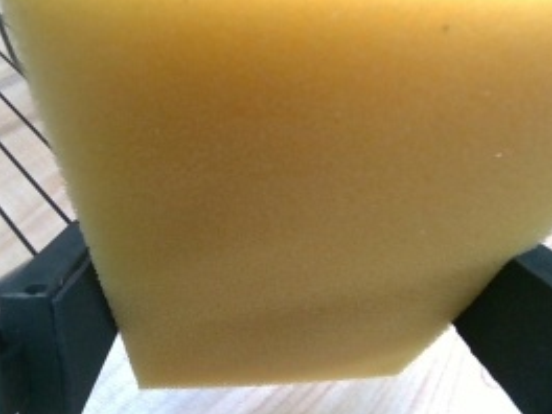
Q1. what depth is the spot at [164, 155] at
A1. I'd say 4.3cm.

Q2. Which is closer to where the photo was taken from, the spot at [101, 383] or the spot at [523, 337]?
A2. The spot at [523, 337], I think.

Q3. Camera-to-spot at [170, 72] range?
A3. Close to 3.6cm.

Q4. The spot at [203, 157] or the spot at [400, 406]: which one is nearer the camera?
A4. That's the spot at [203, 157].

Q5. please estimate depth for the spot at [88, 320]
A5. Close to 7.2cm.

